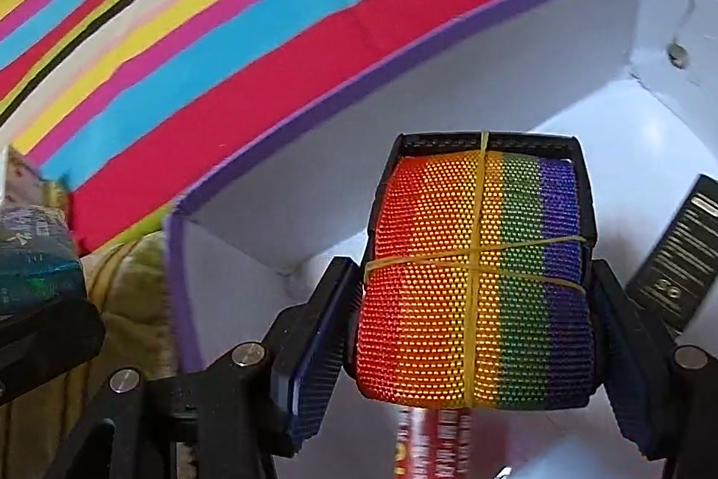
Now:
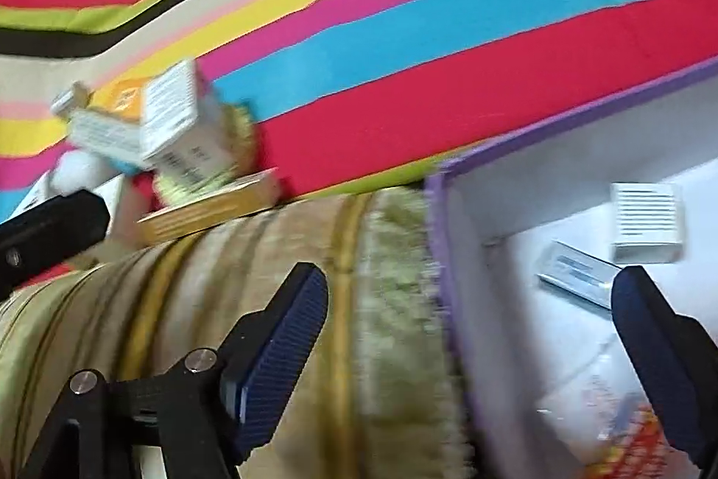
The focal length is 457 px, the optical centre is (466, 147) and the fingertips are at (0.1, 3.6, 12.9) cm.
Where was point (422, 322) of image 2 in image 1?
[158, 352]
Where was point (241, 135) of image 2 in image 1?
[53, 207]
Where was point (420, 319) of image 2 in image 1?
[156, 349]
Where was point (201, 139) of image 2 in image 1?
[17, 216]
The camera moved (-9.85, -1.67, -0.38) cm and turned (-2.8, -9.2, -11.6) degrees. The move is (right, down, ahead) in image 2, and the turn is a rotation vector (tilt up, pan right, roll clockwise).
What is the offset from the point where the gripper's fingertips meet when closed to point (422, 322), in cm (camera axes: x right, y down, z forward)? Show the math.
Same point in image 1: (158, 352)
Lens distortion: too large to triangulate
Estimated depth ≈ 16.7 cm
Right of the camera ≈ -1.7 cm
Down from the camera ≈ 6.8 cm
From the fingertips = (right, down, depth) - fingertips = (-1.7, 6.8, 16.7) - (0.1, 3.6, 12.9) = (-1.8, 3.2, 3.8) cm
Between the fingers? no
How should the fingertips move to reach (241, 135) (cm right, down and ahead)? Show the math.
Same point in image 1: (53, 207)
Lens distortion: too large to triangulate
Estimated depth ≈ 24.5 cm
Right of the camera ≈ -13.2 cm
Down from the camera ≈ -0.7 cm
From the fingertips = (right, down, depth) - fingertips = (-13.2, -0.7, 24.5) - (0.1, 3.6, 12.9) = (-13.3, -4.3, 11.6) cm
Between the fingers? no
